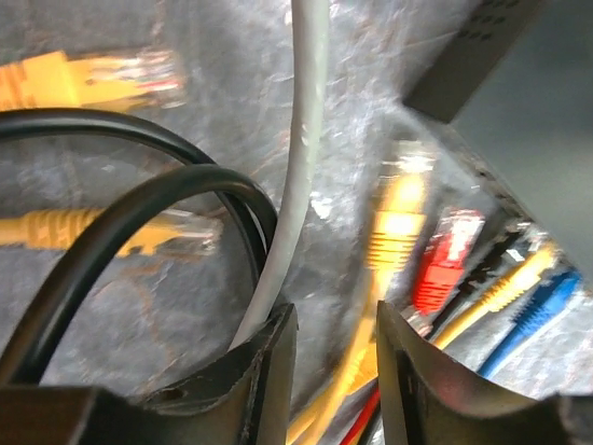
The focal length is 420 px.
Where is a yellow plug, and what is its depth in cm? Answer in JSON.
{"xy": [121, 81], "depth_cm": 9.6}
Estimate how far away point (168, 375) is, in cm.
14.4
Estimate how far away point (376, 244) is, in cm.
14.1
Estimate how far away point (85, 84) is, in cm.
9.2
